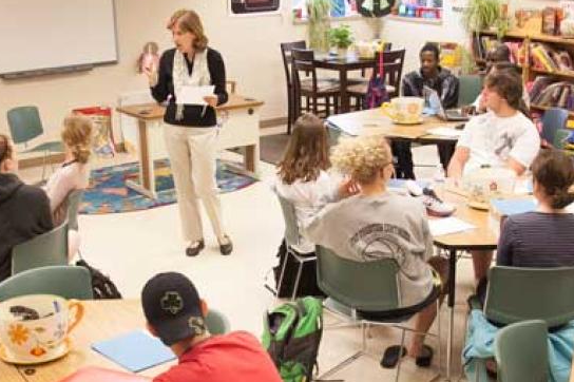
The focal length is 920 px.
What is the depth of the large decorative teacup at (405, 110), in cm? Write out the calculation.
Edges: (379, 108), (424, 111)
True span ≈ 31.7 cm
Apparent span = sqrt((424 - 379)^2 + (111 - 108)^2) = 45 px
Distance = focal length * true span / apparent span = 920 * 31.7 / 45 = 648.1 cm
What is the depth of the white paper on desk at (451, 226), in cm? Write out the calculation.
Edges: (429, 227), (473, 225)
True span ≈ 21.9 cm
Apparent span = sqrt((473 - 429)^2 + (227 - 225)^2) = 44 px
Distance = focal length * true span / apparent span = 920 * 21.9 / 44 = 457.9 cm
